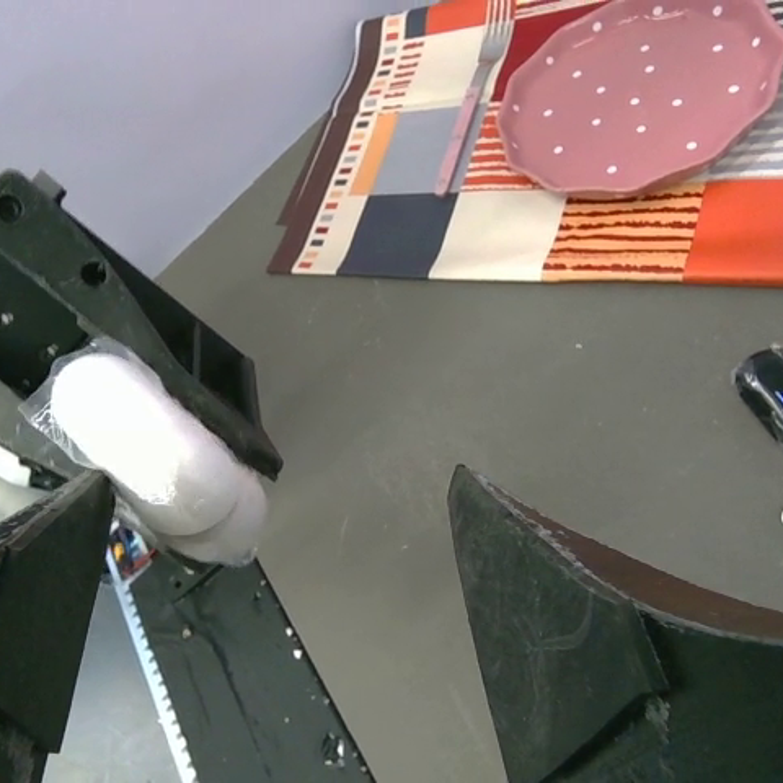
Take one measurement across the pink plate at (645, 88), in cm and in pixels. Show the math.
Real size ≈ 19.3 cm
Edges: (504, 98), (774, 98)
Size in pixels = 774 - 504 = 270 px
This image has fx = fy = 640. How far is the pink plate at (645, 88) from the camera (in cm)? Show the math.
Distance = focal length * real size / size in pixels = 640 * 19.3 / 270 = 45.7 cm
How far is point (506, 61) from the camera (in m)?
0.585
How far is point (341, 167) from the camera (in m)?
0.643
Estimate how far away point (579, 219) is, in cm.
48.1
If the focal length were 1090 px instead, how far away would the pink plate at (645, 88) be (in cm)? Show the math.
Distance = focal length * real size / size in pixels = 1090 * 19.3 / 270 = 77.9 cm
